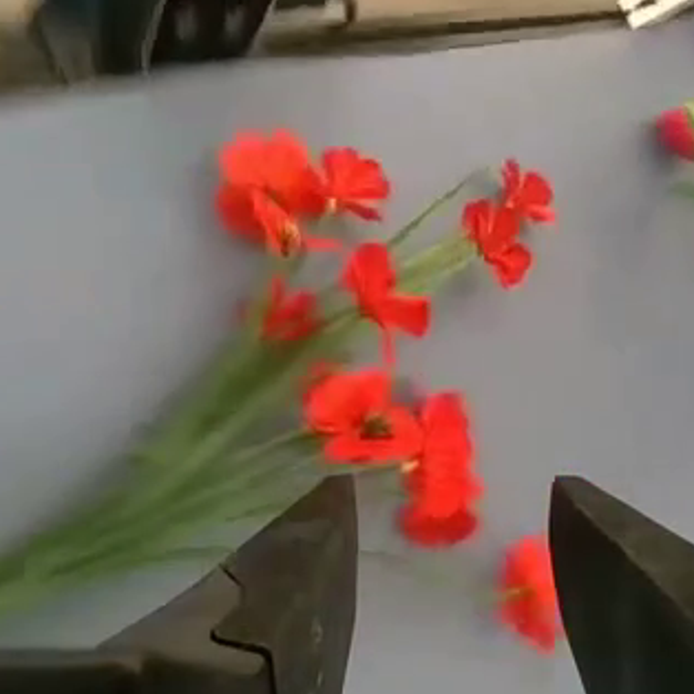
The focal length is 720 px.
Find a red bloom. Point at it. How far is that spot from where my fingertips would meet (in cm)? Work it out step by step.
Where the fingertips would meet: at (457, 508), depth ≈ 10.9 cm
Red bloom: at (527, 573), depth ≈ 24.5 cm
Ahead = object depth - fingertip depth = 24.5 - 10.9 = 13.6 cm
Right of the fingertips ≈ 3.7 cm
Down from the fingertips ≈ 4.5 cm
Straight-line distance = √(ahead² + right² + down²) = √(13.6² + 3.7² + 4.5²) = 14.8 cm
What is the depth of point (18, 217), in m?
0.201
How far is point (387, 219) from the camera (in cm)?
28.0
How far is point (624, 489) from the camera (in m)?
0.307
